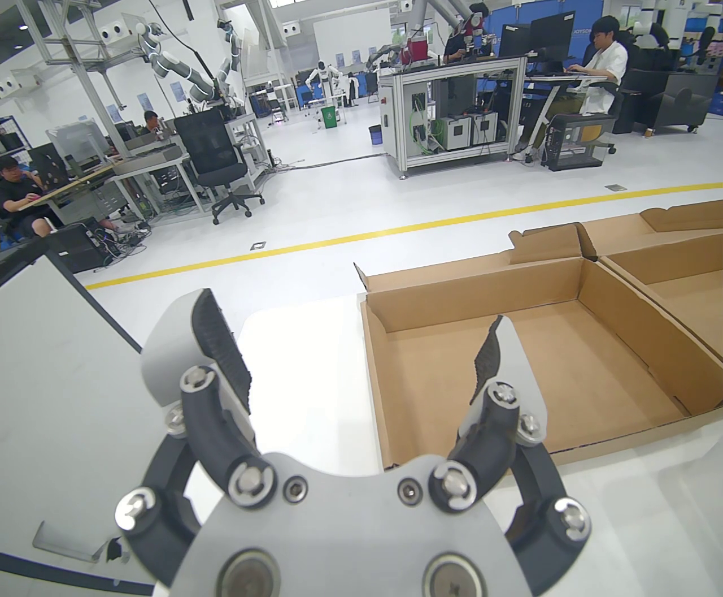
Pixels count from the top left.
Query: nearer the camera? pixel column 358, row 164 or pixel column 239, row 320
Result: pixel column 239, row 320
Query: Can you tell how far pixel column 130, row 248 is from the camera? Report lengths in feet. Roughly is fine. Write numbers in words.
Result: nine feet
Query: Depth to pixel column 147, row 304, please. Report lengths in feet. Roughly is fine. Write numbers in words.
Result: six feet
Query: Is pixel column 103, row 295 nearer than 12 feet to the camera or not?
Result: yep
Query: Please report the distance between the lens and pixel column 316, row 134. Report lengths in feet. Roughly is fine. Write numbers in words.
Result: seventeen feet
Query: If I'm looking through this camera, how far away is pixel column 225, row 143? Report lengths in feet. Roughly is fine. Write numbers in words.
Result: nine feet
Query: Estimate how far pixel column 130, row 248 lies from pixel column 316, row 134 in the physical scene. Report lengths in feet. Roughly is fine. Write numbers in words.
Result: thirteen feet
